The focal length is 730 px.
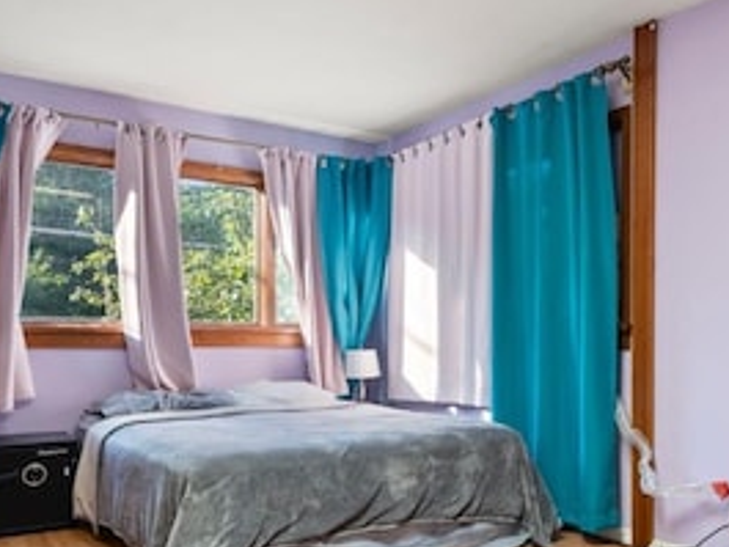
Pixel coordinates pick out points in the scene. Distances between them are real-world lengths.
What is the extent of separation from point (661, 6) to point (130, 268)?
10.2 ft

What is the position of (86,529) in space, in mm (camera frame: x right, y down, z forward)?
(-1392, 1328, 3790)

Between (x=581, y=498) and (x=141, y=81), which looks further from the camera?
(x=141, y=81)

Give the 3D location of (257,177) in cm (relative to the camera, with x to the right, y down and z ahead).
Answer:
(-66, -59, 498)

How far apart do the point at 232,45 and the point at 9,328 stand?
185cm

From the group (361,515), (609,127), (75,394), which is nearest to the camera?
(361,515)

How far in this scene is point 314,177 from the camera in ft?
16.7

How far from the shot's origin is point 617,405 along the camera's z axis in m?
3.30

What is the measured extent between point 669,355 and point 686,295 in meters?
0.28

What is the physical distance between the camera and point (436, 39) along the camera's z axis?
365cm

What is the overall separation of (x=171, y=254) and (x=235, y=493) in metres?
2.11

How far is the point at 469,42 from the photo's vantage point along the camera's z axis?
3.67m

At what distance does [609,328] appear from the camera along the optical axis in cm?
338

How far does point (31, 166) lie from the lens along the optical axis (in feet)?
13.9

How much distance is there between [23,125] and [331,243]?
1864mm

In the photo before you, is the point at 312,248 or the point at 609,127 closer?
the point at 609,127

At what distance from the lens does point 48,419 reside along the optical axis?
424 cm

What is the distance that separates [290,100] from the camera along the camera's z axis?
4.62 metres

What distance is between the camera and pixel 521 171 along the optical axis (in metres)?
3.94

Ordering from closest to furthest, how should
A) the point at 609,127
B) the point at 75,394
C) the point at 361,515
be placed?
1. the point at 361,515
2. the point at 609,127
3. the point at 75,394

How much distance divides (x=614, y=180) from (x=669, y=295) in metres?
0.67

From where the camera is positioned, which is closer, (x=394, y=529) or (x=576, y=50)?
(x=394, y=529)

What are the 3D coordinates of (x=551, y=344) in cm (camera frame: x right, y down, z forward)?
(98, 38, 365)
